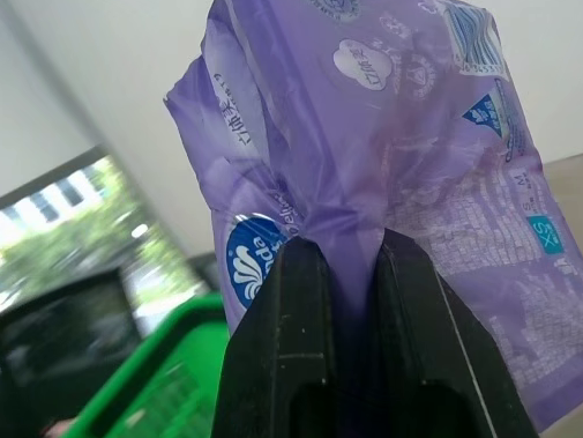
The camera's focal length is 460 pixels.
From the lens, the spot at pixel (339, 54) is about 4.0 inches away.
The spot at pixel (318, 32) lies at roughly 4.1 inches from the camera.
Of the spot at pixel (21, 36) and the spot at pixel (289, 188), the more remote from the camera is the spot at pixel (21, 36).
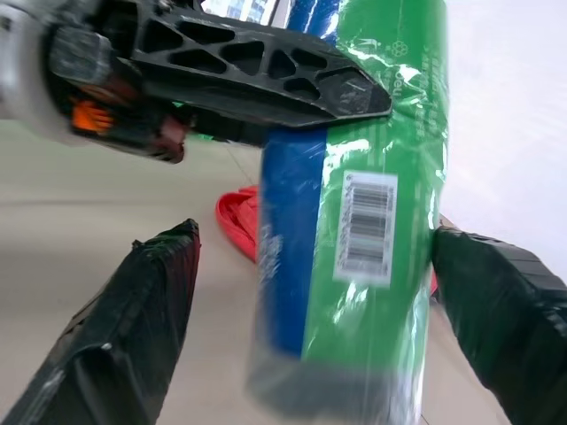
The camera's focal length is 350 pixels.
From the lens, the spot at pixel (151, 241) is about 3.3 inches away.
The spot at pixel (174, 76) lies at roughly 3.5 inches from the camera.
